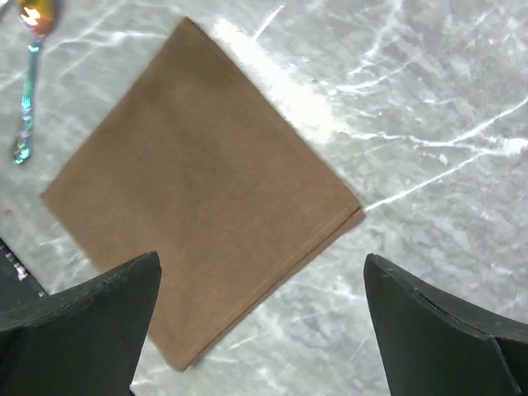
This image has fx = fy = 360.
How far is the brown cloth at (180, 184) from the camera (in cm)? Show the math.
Physical size ≈ 24.4 cm
Endpoints: (115, 107), (271, 292)
Size in pixels = sqrt((271 - 115)^2 + (292 - 107)^2) = 242 px
Distance from the camera = focal length * physical size / size in pixels = 360 * 24.4 / 242 = 36.3 cm
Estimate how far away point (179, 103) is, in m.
0.345
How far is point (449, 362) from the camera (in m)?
0.077
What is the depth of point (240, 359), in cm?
35.7
